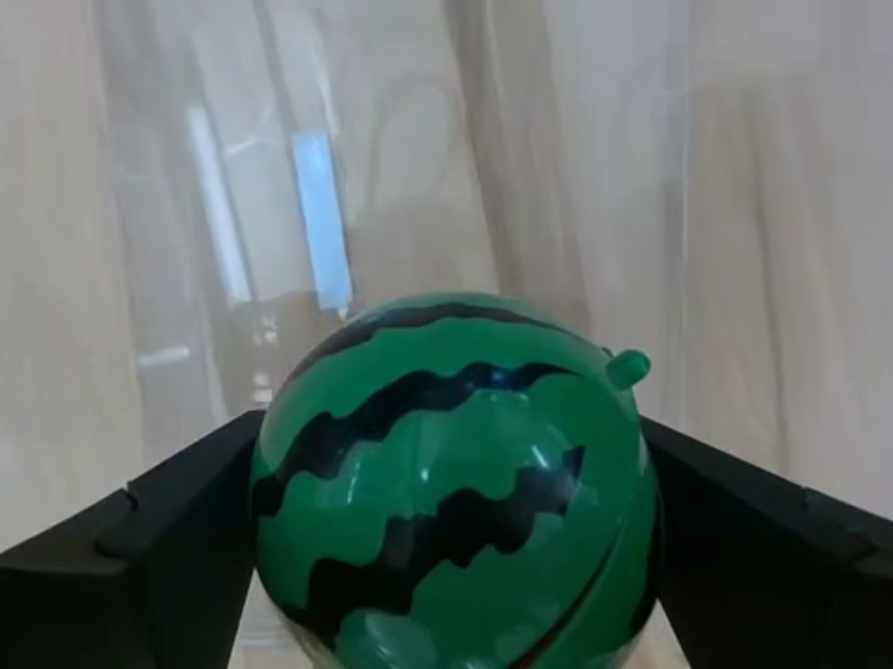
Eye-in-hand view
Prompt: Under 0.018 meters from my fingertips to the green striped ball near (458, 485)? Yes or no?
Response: No.

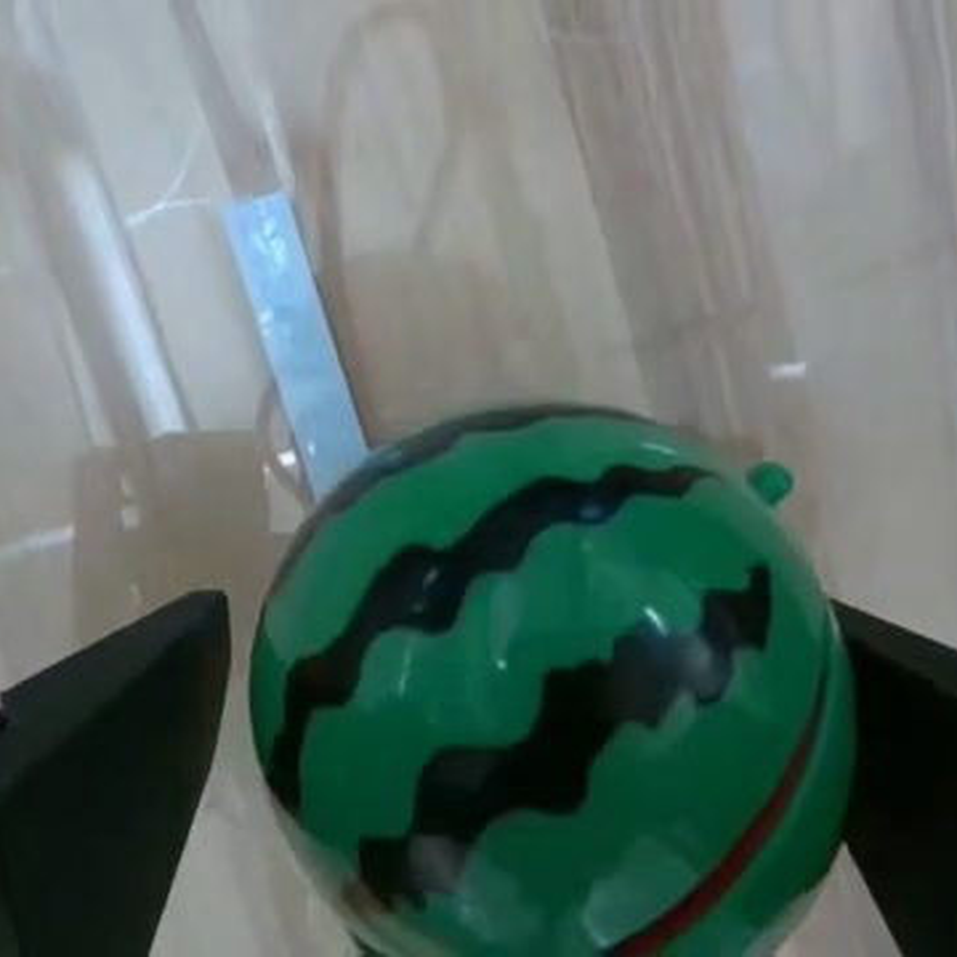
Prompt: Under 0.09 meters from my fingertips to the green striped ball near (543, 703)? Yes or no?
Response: Yes.

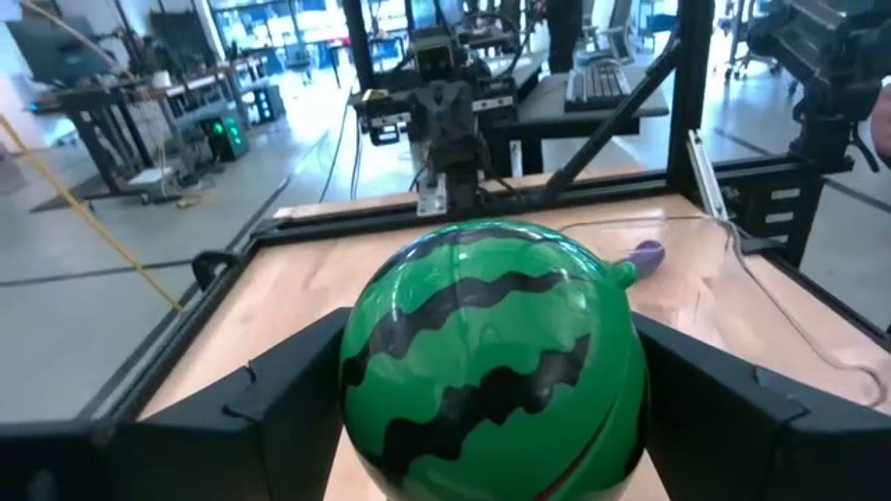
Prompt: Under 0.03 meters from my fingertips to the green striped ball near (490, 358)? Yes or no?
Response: No.

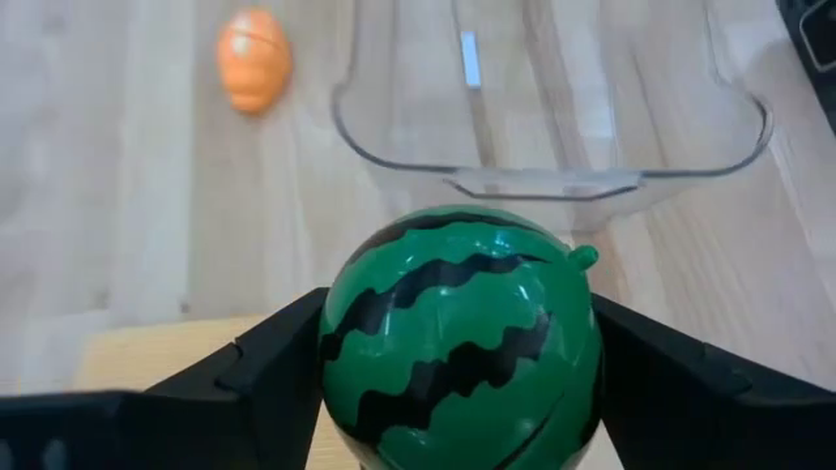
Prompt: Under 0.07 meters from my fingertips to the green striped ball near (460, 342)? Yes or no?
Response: Yes.

